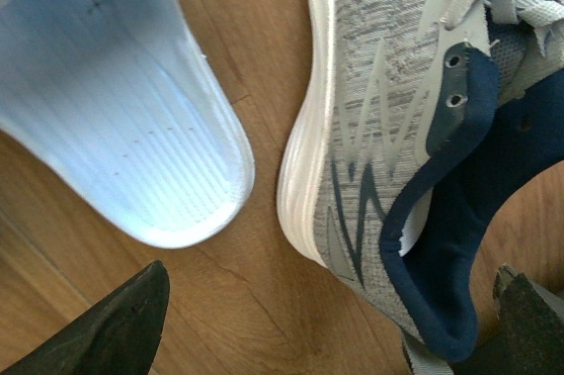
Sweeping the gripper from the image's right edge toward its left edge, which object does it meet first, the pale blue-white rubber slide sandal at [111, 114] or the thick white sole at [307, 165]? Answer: the thick white sole
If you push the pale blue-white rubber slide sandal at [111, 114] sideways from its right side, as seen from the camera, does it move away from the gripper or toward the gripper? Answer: away from the gripper
